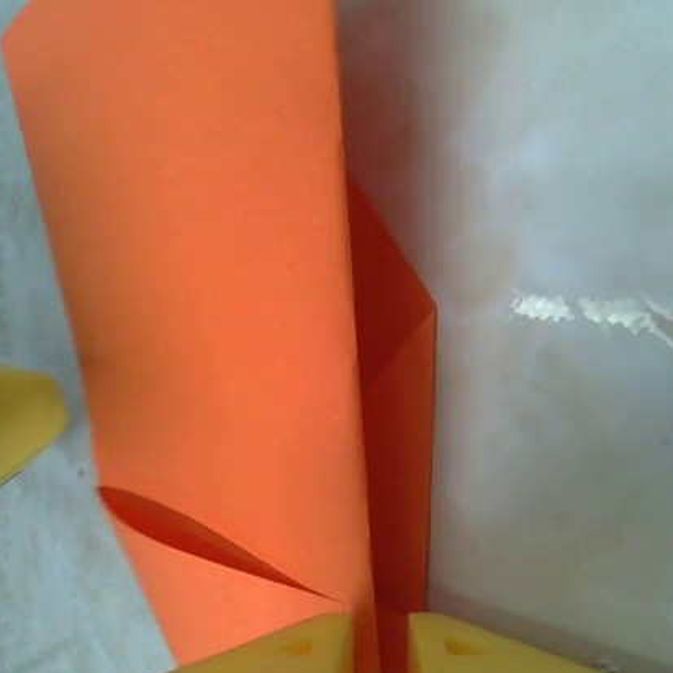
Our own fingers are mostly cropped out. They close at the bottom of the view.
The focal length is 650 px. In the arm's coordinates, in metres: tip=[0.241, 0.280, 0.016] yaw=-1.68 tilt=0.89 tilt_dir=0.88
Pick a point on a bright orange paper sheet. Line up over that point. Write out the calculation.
Bright orange paper sheet: at (256, 364)
Where the gripper would land: (385, 642)
Error right in the picture ≈ -0.026 m
Error up in the picture ≈ 0.041 m
Picture right, in the arm's axes = (cos(yaw), sin(yaw)) = (cos(-1.68), sin(-1.68)) = (-0.109, -0.994)
Picture up, in the arm's axes = (-sin(yaw), cos(yaw)) = (0.994, -0.109)
Move = error right × picture right + error up × picture up = -0.026 × (-0.109, -0.994) + 0.041 × (0.994, -0.109) = (0.044, 0.021) m
Goal = tip + move = (0.241, 0.280) + (0.044, 0.021) = (0.285, 0.301) m
Distance to move = √(0.044² + 0.021²) = 0.049 m
Lined up already (within 0.02 m)? 0.049 ≥ 0.02, so no
